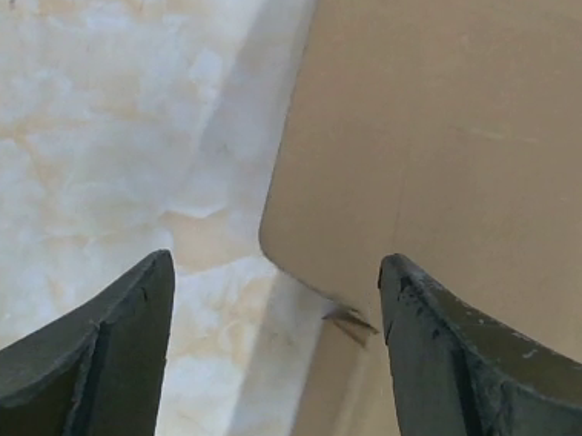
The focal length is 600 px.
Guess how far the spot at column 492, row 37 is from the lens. About 289 millimeters from the camera.
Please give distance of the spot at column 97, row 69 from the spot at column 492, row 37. Roughly 188 millimeters in a straight line.
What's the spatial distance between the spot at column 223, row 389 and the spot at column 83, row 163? Roughly 120 millimeters in a straight line.
